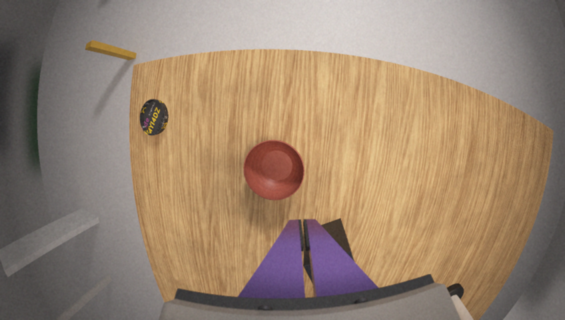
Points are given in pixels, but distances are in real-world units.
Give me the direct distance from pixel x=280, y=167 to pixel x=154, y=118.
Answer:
around 9.4 in
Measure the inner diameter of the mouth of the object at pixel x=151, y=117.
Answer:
around 2.4 in
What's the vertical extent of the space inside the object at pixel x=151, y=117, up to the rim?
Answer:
around 0.3 in
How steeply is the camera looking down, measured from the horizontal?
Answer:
around 77°
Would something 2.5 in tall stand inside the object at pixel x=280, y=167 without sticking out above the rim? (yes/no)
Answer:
no
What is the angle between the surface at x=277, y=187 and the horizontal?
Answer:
around 50°
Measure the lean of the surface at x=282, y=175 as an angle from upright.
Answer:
around 89°
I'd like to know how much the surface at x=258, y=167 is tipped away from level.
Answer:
around 44°
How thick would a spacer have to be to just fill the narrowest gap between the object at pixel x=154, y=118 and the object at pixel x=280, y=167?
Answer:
around 6.5 in
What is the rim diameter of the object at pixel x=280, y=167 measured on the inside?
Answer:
around 3.1 in
